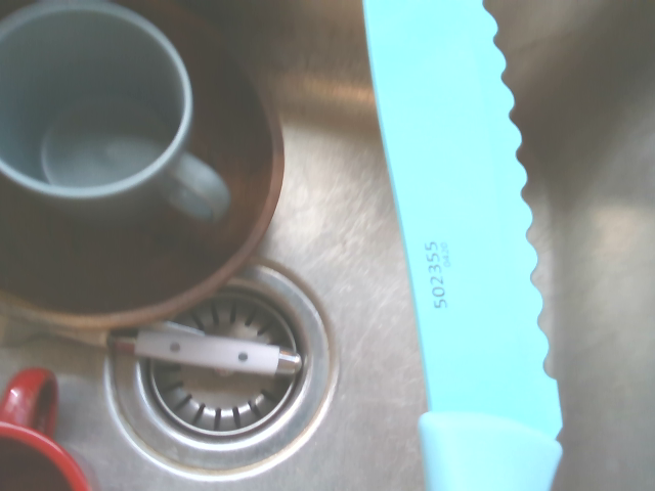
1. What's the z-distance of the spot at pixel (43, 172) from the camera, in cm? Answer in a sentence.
The spot at pixel (43, 172) has a depth from the camera of 31.4 centimetres.
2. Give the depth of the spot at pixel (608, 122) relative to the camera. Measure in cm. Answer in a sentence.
From where the picture was taken, the spot at pixel (608, 122) is about 32.5 centimetres away.
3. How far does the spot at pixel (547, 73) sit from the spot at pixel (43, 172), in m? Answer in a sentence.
The vector from the spot at pixel (43, 172) to the spot at pixel (547, 73) has a length of 0.269 metres.
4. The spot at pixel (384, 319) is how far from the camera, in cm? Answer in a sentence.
The spot at pixel (384, 319) is at a depth of 34.7 centimetres.
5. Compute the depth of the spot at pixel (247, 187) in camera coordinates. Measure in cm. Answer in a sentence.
The spot at pixel (247, 187) appears at a camera distance of 33.0 centimetres.
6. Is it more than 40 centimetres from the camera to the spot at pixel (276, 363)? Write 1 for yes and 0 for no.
0
